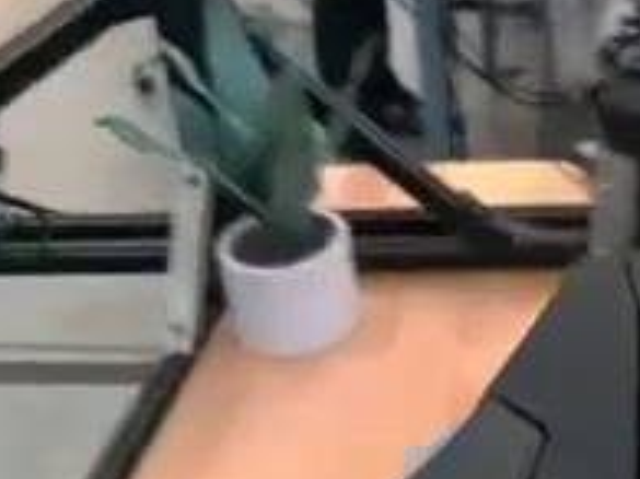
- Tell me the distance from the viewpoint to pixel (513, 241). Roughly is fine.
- Somewhere near 85 cm.
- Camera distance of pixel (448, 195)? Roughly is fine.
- The depth is 86 cm.
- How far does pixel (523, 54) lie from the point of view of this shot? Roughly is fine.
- It's about 325 cm away.
